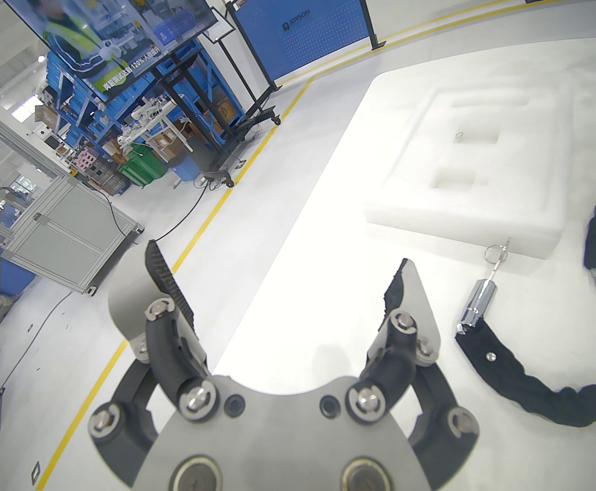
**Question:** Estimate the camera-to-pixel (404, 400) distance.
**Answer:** 0.19 m

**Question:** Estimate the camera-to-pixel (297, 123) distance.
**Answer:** 2.18 m

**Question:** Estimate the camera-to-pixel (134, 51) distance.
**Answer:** 1.47 m

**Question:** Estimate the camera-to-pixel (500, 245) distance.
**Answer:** 0.22 m

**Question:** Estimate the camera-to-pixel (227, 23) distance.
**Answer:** 2.25 m

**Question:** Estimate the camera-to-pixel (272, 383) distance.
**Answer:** 0.26 m

